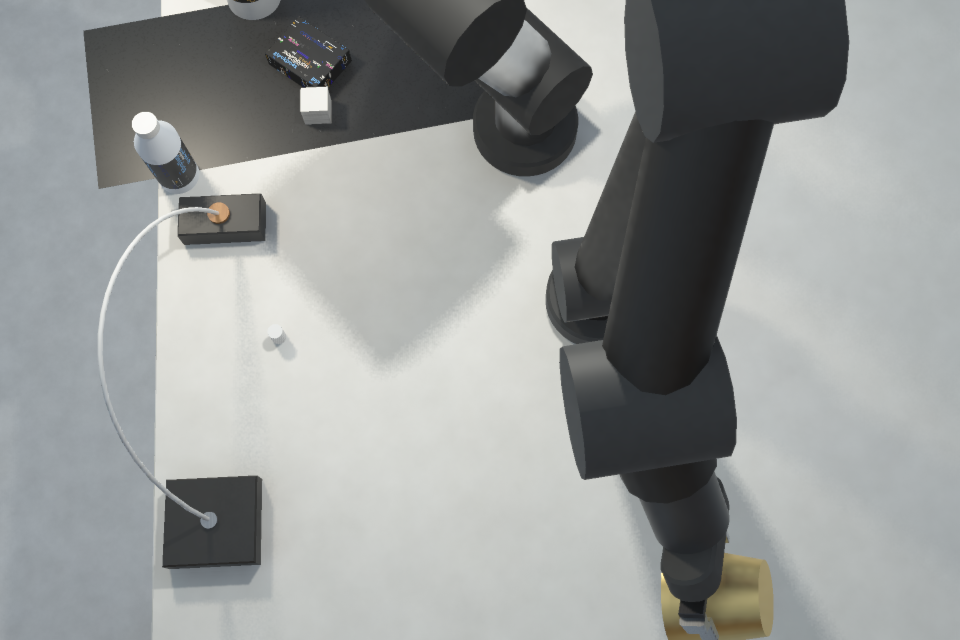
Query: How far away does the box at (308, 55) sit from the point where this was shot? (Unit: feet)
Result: 4.6
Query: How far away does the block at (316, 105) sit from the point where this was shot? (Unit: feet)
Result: 4.5
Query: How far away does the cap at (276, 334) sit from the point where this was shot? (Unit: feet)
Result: 4.3
